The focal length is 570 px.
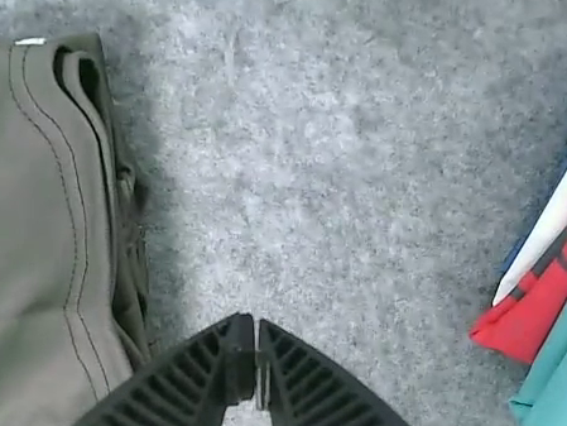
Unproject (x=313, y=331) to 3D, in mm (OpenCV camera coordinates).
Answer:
(13, 50, 236)

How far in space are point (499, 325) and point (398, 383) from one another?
53mm

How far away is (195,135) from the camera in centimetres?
21.4

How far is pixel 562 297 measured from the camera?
0.632ft

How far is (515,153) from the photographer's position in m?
0.210

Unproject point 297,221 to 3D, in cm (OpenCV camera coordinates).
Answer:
(0.5, 0.3, 22.2)

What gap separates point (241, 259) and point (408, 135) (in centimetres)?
8.1

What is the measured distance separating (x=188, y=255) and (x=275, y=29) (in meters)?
0.092

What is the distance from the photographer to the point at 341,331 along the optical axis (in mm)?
235

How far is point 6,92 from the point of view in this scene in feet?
0.671

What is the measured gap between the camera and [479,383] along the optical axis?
0.237 metres

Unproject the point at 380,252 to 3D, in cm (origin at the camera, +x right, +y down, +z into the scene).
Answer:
(3.9, 1.6, 22.4)

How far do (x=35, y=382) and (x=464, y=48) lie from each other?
0.211m

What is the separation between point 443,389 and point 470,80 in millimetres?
127

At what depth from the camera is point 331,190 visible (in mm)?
218

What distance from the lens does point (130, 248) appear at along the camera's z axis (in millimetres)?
225

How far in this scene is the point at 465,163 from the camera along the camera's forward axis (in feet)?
0.696

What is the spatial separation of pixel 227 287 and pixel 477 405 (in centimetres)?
11.8
